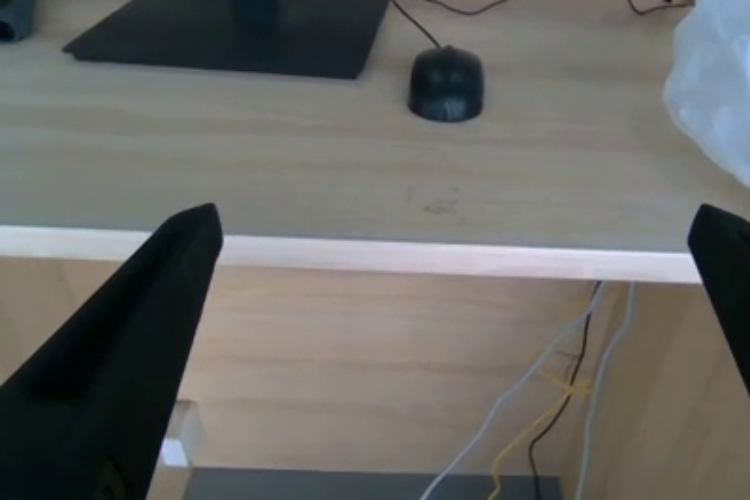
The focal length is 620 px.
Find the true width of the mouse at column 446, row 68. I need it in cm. 5.2
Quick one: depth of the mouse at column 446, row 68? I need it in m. 0.428
